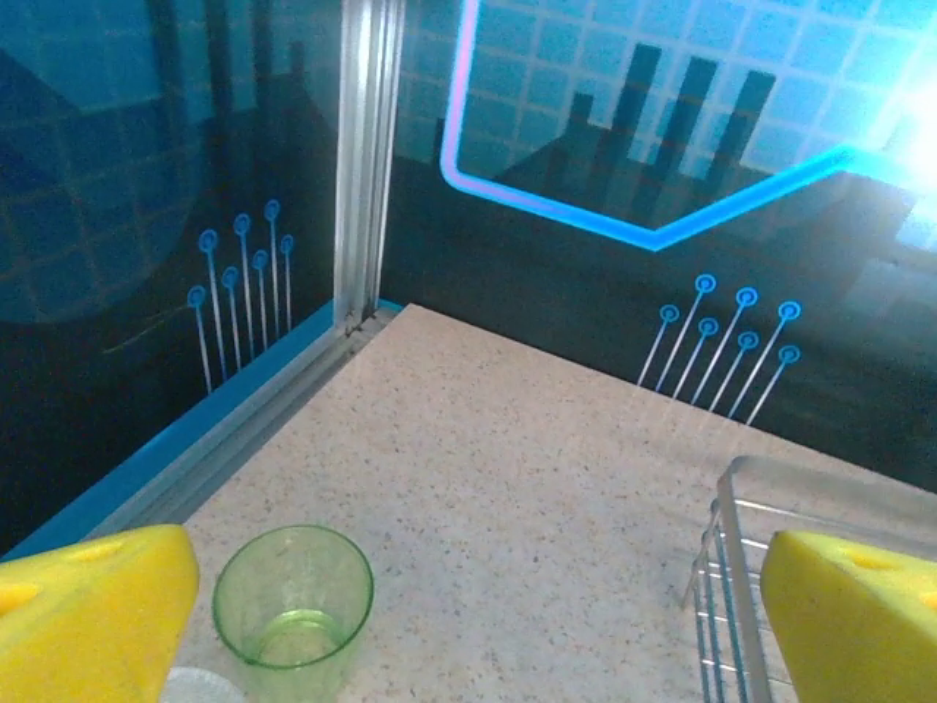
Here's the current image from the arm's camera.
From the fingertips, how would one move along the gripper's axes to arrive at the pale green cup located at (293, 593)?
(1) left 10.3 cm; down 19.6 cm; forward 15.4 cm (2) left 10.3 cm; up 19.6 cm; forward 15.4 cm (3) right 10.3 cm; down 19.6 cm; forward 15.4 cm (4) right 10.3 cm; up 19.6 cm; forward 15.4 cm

(1) left 10.3 cm; down 19.6 cm; forward 15.4 cm

